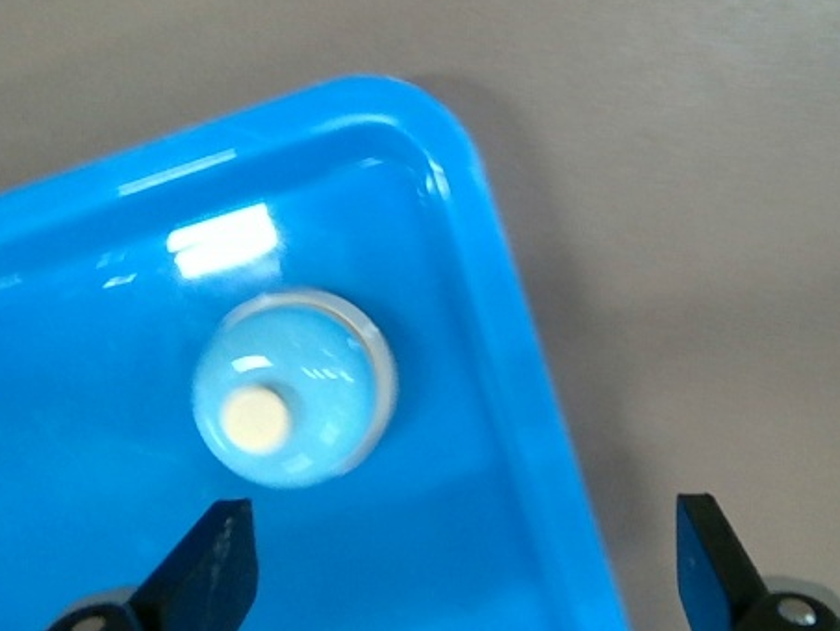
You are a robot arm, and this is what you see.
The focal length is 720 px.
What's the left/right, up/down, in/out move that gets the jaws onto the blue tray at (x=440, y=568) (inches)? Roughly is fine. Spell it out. one inch to the left / two inches down / three inches forward
